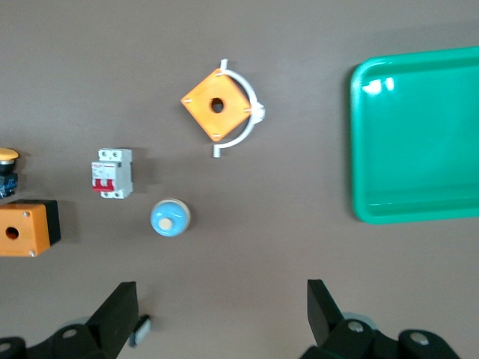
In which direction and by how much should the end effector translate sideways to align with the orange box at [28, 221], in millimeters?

322 mm left.

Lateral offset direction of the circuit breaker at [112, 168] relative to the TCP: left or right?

Left.

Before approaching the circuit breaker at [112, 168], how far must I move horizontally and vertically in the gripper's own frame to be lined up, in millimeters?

179 mm left and 46 mm up.

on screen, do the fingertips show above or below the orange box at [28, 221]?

Below.

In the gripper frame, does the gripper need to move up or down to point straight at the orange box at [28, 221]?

Down.

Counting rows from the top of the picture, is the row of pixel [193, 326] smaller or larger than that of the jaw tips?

Larger.

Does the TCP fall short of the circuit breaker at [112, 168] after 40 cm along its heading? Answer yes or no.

No.

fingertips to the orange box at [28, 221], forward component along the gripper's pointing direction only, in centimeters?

About 28.9 cm.

